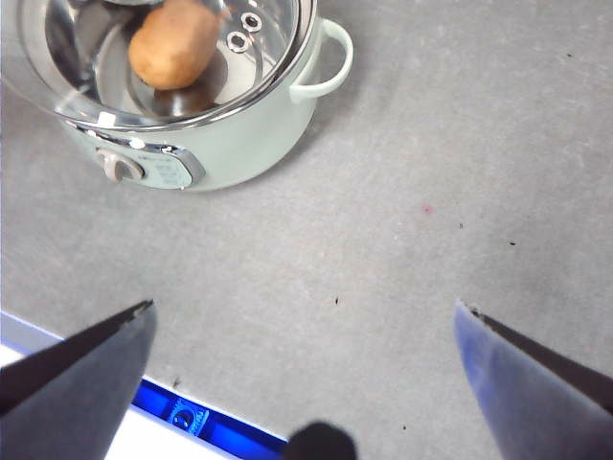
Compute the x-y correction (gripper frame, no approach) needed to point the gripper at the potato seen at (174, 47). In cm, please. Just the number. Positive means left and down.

[11.8, -8.3]

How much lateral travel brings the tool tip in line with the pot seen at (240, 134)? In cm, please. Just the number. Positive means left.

5.9

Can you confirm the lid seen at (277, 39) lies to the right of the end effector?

no

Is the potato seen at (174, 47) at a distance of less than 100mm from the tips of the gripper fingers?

no

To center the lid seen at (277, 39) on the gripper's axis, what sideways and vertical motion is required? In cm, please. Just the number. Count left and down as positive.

[3.4, -9.1]

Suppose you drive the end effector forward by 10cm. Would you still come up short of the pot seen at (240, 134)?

yes

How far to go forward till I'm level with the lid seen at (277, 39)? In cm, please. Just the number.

33.4

